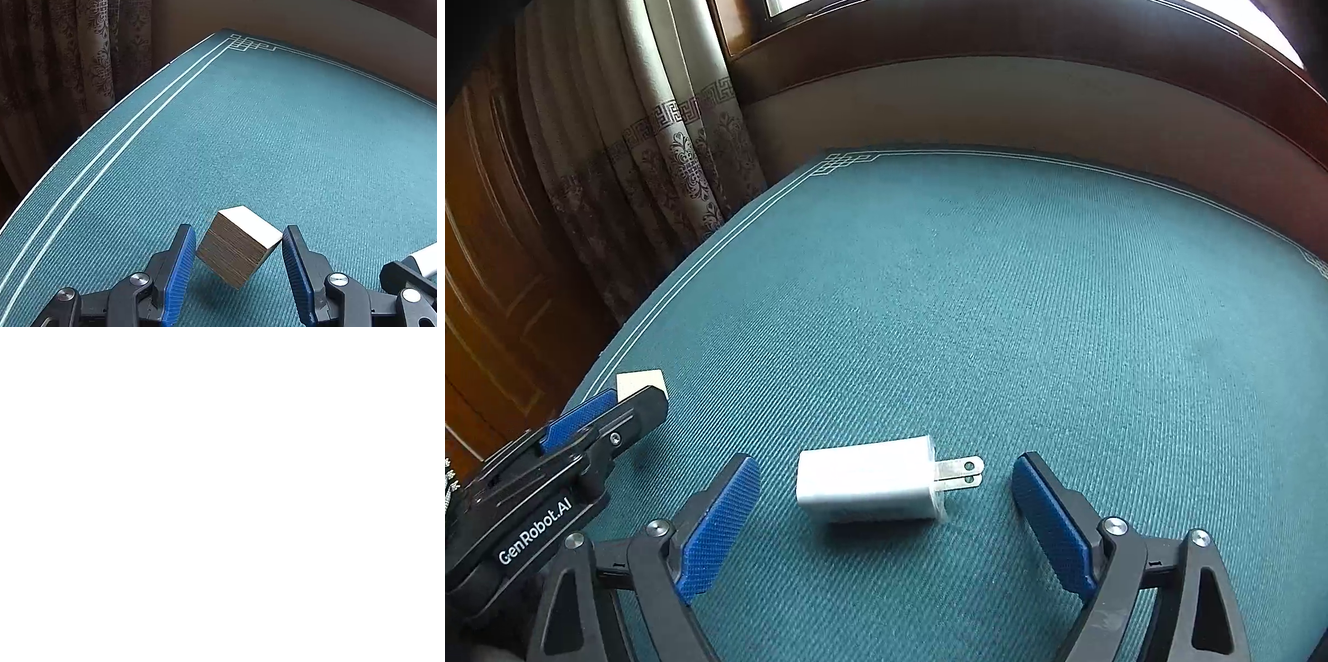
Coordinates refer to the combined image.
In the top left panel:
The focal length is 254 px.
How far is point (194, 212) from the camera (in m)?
0.16
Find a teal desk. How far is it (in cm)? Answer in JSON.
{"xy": [319, 141], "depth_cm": 23.1}
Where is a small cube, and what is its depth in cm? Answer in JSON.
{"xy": [238, 251], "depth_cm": 11.5}
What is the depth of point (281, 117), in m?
0.25
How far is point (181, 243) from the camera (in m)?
0.11
